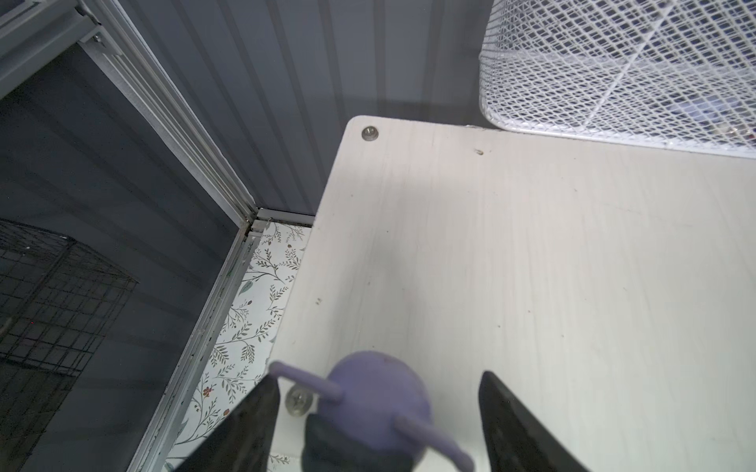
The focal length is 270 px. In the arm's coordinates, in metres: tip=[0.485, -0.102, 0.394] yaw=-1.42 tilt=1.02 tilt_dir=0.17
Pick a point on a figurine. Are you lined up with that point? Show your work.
Figurine: at (380, 404)
Spot straight below the gripper: (376, 389)
Gap right in the picture ≈ 0.002 m
Gap up in the picture ≈ -0.004 m
Picture right, in the arm's axes = (cos(yaw), sin(yaw)) = (cos(-1.42), sin(-1.42)) = (0.150, -0.989)
Picture up, in the arm's axes = (-sin(yaw), cos(yaw)) = (0.989, 0.150)
Move = gap right · picture right + gap up · picture up = 0.002 · (0.150, -0.989) + (-0.004) · (0.989, 0.150) = (-0.004, -0.003) m
Target = tip + move = (0.485, -0.102) + (-0.004, -0.003) = (0.481, -0.105) m
Distance to move = √((-0.004)² + (-0.003)²) = 0.005 m
Lined up (within 0.02 m)? 0.005 < 0.02, so yes
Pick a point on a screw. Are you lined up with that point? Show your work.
Screw: at (297, 401)
Spot straight below the gripper: (376, 389)
Gap right in the picture ≈ -0.037 m
Gap up in the picture ≈ -0.003 m
Picture right, in the arm's axes = (cos(yaw), sin(yaw)) = (cos(-1.42), sin(-1.42)) = (0.150, -0.989)
Picture up, in the arm's axes = (-sin(yaw), cos(yaw)) = (0.989, 0.150)
Move = gap right · picture right + gap up · picture up = -0.037 · (0.150, -0.989) + (-0.003) · (0.989, 0.150) = (-0.009, 0.036) m
Target = tip + move = (0.485, -0.102) + (-0.009, 0.036) = (0.476, -0.066) m
Distance to move = √((-0.009)² + 0.036²) = 0.037 m
Lined up (within 0.02 m)? 0.037 ≥ 0.02, so no
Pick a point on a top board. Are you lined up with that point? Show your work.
Top board: at (532, 286)
Spot straight below the gripper: (376, 389)
Gap right in the picture ≈ 0.082 m
Gap up in the picture ≈ 0.046 m
Picture right, in the arm's axes = (cos(yaw), sin(yaw)) = (cos(-1.42), sin(-1.42)) = (0.150, -0.989)
Picture up, in the arm's axes = (-sin(yaw), cos(yaw)) = (0.989, 0.150)
Move = gap right · picture right + gap up · picture up = 0.082 · (0.150, -0.989) + 0.046 · (0.989, 0.150) = (0.058, -0.074) m
Target = tip + move = (0.485, -0.102) + (0.058, -0.074) = (0.543, -0.176) m
Distance to move = √(0.058² + (-0.074)²) = 0.094 m
Lined up (within 0.02 m)? 0.094 ≥ 0.02, so no
